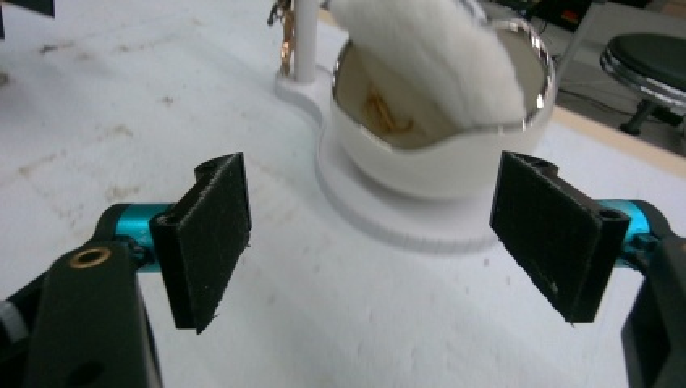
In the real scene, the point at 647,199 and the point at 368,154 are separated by 9.6 inches, point to point.
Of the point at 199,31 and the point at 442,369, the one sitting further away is the point at 199,31.
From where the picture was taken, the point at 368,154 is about 8.1 inches away.
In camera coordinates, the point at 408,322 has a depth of 7.7 inches.
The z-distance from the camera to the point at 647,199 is 11.0 inches.
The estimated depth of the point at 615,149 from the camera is 12.9 inches.
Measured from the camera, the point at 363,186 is 9.7 inches away.
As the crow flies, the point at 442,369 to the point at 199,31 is 17.4 inches.
